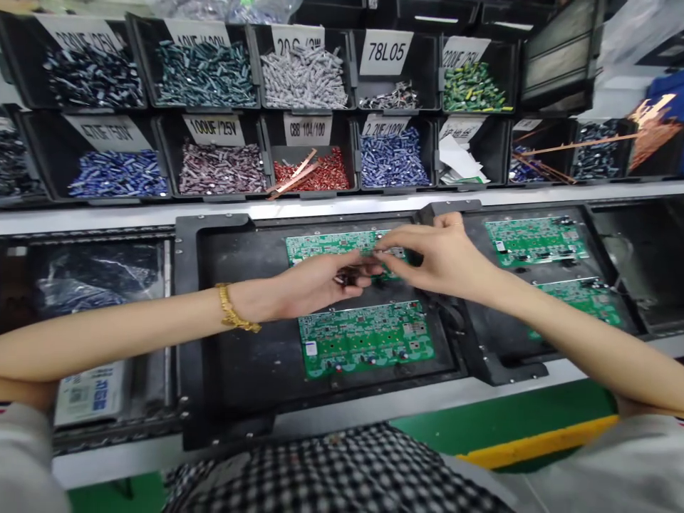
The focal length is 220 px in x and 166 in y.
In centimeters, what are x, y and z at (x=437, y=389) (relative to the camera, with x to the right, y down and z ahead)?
(11.3, 21.0, 26.8)

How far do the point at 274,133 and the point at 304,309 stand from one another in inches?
12.55

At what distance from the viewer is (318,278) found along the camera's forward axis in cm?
19.0

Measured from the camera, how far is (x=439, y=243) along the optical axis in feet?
0.602

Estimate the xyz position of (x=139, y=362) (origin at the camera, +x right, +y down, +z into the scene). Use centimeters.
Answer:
(-31.1, 21.8, 32.9)

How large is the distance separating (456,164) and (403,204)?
0.436 ft

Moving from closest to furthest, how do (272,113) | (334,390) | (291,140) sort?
(334,390), (272,113), (291,140)

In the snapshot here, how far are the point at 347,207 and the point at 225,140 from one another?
0.210 metres

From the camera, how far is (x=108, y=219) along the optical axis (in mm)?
268

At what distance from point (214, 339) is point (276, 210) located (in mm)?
226

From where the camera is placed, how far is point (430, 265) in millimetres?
197

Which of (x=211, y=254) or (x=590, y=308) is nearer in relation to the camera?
(x=211, y=254)

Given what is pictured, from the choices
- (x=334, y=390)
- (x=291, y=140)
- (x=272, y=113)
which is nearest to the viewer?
(x=334, y=390)

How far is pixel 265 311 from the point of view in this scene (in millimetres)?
174

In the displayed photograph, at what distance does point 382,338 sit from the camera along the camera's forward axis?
11.13 inches

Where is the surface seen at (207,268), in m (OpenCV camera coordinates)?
(-0.168, 0.020, 0.271)

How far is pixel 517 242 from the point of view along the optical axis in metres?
0.358

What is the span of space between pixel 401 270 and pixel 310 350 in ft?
0.562

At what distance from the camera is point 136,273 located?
32.5 centimetres

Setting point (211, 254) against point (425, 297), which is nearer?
point (211, 254)

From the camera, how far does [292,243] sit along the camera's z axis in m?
0.296

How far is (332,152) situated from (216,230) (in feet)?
0.766
